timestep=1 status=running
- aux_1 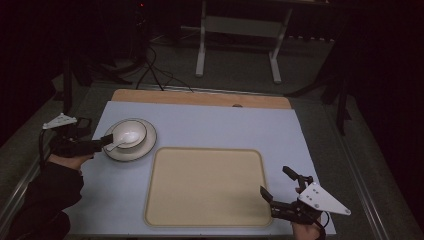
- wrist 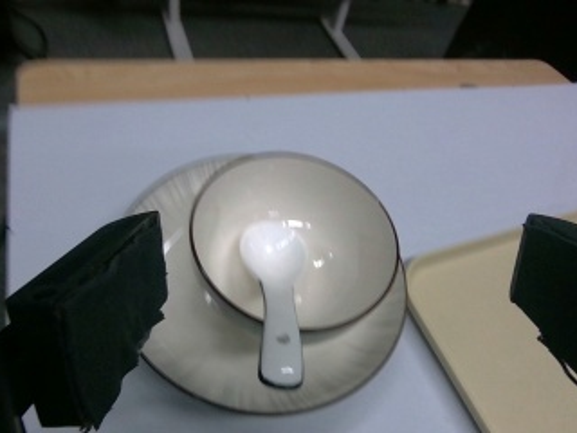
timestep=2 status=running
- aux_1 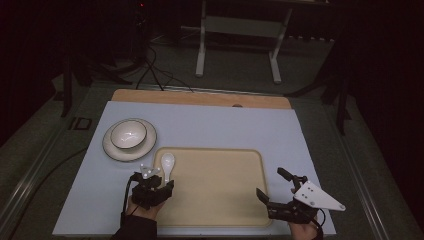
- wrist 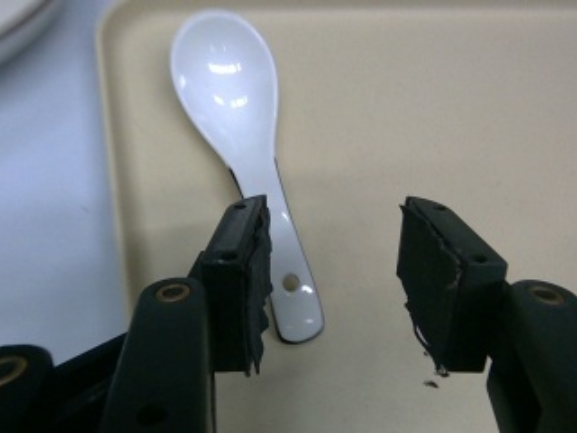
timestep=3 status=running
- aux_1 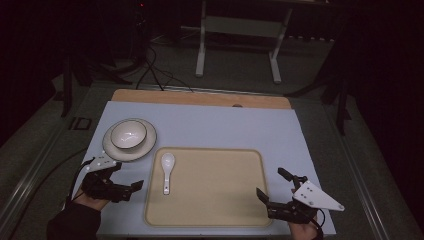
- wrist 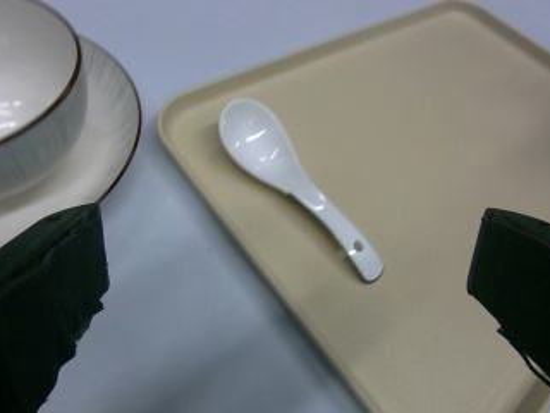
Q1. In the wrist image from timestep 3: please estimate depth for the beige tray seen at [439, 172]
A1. 10.8 inches from the camera.

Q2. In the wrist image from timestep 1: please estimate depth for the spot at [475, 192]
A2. Somewhere near 14.9 inches.

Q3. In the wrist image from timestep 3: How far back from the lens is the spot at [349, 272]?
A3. Looks like 8.5 inches.

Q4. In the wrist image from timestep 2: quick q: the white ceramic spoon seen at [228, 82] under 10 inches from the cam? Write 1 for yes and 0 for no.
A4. 1

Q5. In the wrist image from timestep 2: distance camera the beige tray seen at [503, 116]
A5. Approximately 8.2 inches.

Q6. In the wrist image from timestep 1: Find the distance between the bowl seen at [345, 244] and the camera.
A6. Roughly 9.7 inches from the viewpoint.

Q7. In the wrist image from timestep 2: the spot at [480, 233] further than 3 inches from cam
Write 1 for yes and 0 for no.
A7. 1

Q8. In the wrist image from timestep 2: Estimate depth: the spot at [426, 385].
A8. Depth: 5.7 inches.

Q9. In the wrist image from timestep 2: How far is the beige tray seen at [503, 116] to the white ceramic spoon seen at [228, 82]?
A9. My estimate is 5.9 inches.

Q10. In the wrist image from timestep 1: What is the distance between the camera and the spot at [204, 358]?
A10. I'd estimate 8.5 inches.

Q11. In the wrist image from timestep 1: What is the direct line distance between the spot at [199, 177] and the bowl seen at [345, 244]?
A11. Around 4.5 inches.

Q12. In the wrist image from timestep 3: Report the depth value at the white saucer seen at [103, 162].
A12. It's about 8.0 inches away.

